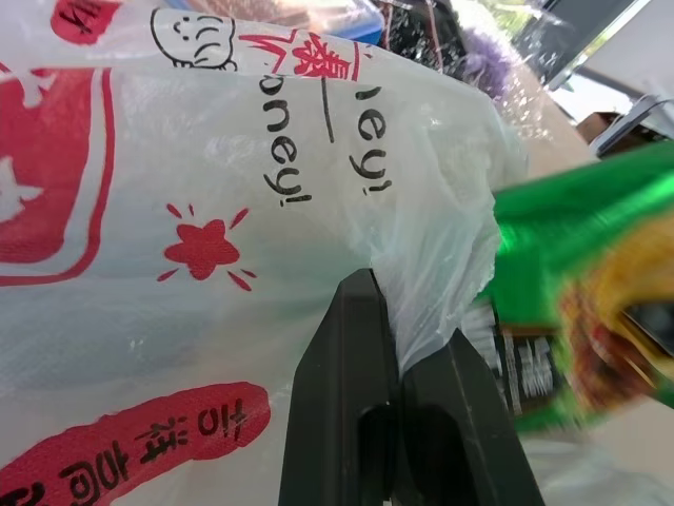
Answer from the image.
Query: The surface at (415, 111) — depth, in m? No need to be exact. Just the number.
Result: 0.10
Query: Estimate how far from the lens the surface at (255, 326) is. Measure in m. No need to be exact. Just the number.
Result: 0.11
Query: How far into the scene is the surface at (391, 41), counting from the camera, in m? No need to be exact. Just the number.
Result: 0.42
Query: Estimate depth: the surface at (238, 32). Measure in m. No need to be exact. Just the number.
Result: 0.11
Query: Need depth of the surface at (198, 443) from the camera. Measure in m. No need to be exact. Just the number.
Result: 0.11
